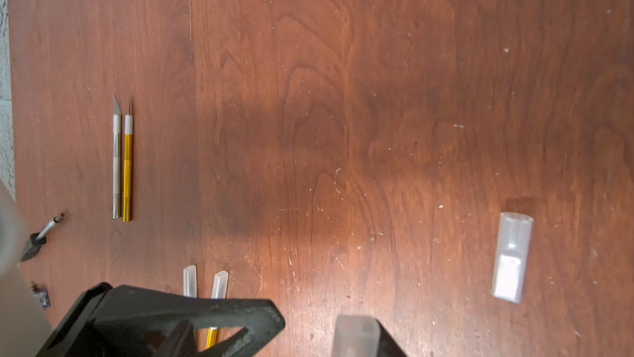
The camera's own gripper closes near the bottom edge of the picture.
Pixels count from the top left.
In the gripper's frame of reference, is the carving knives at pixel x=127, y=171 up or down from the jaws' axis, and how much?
The TCP, moving up or down in gripper coordinates to center on the carving knives at pixel x=127, y=171, needs to go 63 mm down.
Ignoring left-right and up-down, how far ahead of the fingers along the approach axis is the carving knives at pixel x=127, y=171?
Only counting the approach direction, the carving knives at pixel x=127, y=171 are forward of the fingertip plane by 234 mm.
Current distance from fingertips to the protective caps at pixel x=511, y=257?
The distance separating the protective caps at pixel x=511, y=257 from the fingertips is 121 mm.
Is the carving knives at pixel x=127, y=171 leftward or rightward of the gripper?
Horizontally, the carving knives at pixel x=127, y=171 are offset from the gripper to the left.
